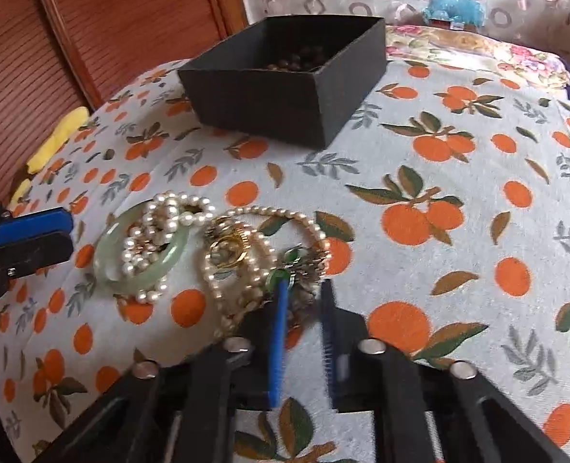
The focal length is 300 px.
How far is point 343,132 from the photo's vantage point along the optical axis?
195mm

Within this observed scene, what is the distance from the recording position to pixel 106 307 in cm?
15.5

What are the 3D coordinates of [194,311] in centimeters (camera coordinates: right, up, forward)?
(-4.6, -4.0, 14.2)

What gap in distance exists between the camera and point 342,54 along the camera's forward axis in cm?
15.5

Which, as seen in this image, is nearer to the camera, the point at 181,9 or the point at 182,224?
the point at 182,224

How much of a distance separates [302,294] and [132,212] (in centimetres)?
13.7

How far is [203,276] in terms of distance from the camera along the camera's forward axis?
153 millimetres

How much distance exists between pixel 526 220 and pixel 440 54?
103.0cm

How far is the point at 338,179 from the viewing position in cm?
17.1

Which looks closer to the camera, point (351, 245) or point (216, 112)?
point (351, 245)

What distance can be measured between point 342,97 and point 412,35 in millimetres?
1129

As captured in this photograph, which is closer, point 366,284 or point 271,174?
point 366,284

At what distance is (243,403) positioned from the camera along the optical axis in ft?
0.221

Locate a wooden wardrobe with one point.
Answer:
(65, 11)

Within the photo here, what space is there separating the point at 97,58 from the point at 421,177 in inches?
39.18

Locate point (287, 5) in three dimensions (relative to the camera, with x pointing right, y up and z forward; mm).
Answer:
(-12, 1626, 1692)

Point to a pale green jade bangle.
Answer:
[110,247]

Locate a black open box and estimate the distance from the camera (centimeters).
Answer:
[291, 79], 15.2 centimeters

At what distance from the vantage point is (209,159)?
211 millimetres

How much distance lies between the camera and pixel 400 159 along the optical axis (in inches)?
6.66
